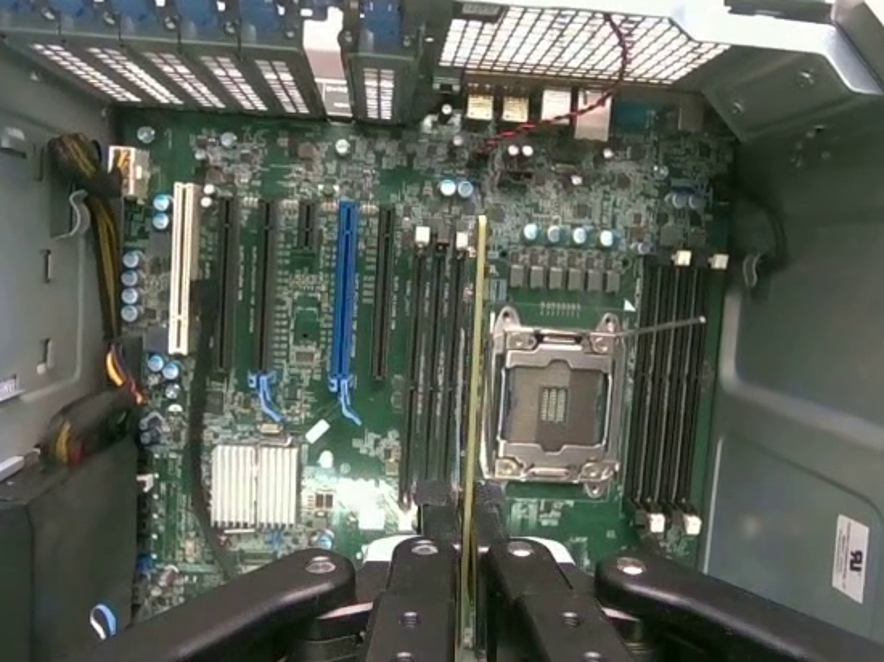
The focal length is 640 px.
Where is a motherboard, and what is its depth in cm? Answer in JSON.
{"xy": [304, 261], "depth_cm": 33.2}
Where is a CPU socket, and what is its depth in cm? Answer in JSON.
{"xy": [555, 381], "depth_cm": 34.2}
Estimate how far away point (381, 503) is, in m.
0.342
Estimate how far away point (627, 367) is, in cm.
34.7
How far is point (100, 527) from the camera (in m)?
0.273
